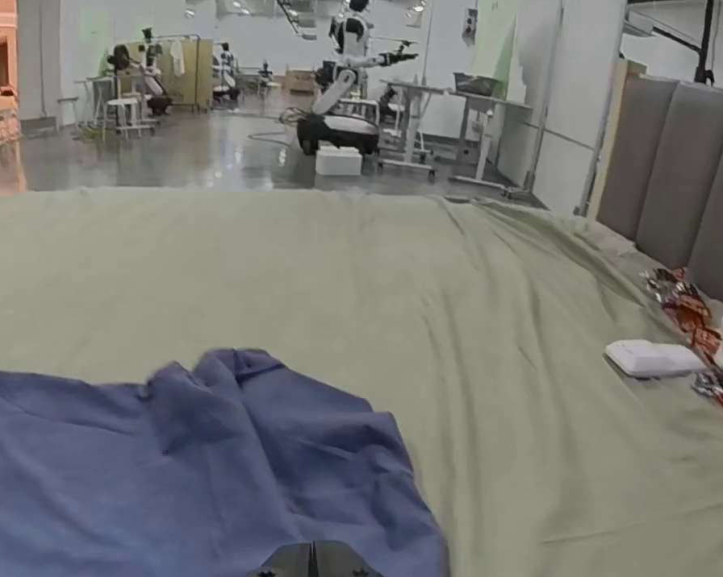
[INFO] farther from camera (point column 148, row 483 vs point column 503, row 30): point column 503, row 30
[INFO] point column 512, row 63 distance from lens: 3.24 m
[INFO] point column 86, row 106–point column 512, row 63 distance: 5.45 m
[INFO] point column 148, row 483 ↔ point column 374, row 205 distance: 0.67 m
[INFO] nearest pick (point column 215, row 295, point column 646, row 47): point column 215, row 295
[INFO] depth of point column 86, row 106: 5.38 m
[INFO] point column 374, row 205 range from camera: 0.83 m
